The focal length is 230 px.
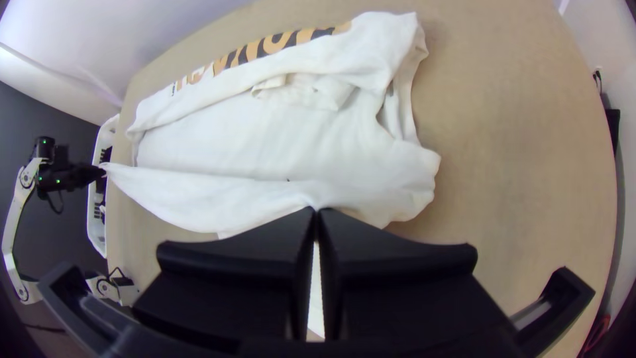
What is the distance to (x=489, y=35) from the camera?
20.5 centimetres

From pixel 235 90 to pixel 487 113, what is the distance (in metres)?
0.331

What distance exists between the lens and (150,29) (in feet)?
1.586

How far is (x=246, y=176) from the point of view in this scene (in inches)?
10.93

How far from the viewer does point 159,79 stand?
0.475 meters

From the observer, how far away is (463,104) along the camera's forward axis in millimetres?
206

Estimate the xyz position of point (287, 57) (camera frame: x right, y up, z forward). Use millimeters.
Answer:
(-37, 112, 252)

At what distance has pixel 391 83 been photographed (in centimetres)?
22.6

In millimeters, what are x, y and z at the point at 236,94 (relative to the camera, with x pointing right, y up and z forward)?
(-125, 88, 323)

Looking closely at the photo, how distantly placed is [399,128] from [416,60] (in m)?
0.091

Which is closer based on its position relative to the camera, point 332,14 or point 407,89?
point 407,89

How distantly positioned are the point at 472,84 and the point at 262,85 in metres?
0.263

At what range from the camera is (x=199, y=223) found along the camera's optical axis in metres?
0.253

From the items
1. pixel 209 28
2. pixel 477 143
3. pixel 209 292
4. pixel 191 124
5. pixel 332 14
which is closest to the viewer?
pixel 209 292

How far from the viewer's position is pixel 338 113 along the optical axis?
0.245m

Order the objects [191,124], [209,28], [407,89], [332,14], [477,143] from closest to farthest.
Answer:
[477,143] → [407,89] → [332,14] → [191,124] → [209,28]

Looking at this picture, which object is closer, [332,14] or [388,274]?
[388,274]

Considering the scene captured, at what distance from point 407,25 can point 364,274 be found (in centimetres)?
23.7

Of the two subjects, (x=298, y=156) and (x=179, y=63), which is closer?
(x=298, y=156)

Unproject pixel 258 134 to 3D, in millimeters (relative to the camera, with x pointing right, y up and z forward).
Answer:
(-77, 23, 287)

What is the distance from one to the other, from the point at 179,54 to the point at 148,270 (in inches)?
20.44

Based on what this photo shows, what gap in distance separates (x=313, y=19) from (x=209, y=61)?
223 millimetres

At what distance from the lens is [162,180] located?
11.41 inches
